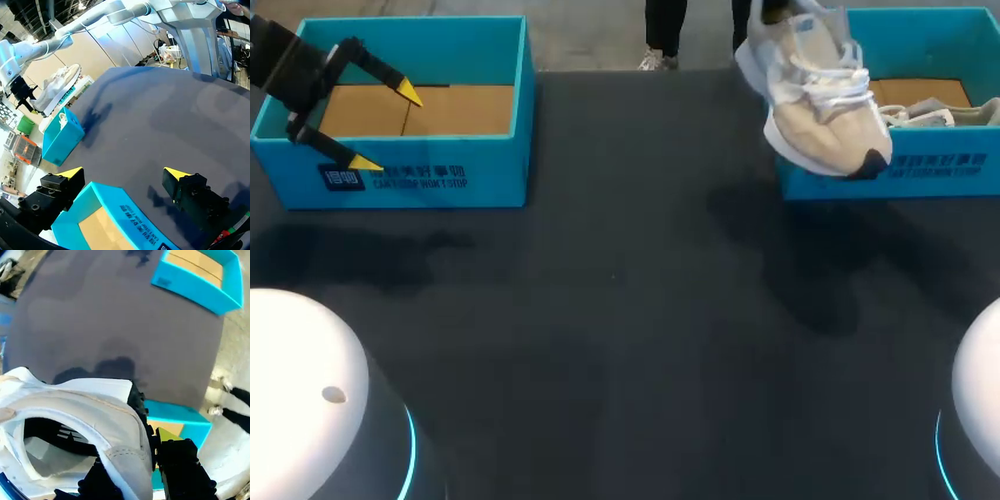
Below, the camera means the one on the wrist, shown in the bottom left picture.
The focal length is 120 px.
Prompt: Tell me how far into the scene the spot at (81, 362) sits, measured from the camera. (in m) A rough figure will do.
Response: 0.40 meters

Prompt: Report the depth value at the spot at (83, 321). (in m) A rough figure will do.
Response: 0.38 meters

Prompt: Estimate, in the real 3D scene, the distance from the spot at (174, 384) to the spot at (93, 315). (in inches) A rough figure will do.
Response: 15 inches

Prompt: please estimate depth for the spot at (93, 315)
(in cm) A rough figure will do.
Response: 37 centimeters

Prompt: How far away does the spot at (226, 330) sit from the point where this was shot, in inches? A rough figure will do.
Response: 43 inches

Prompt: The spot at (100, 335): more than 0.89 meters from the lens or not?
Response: no

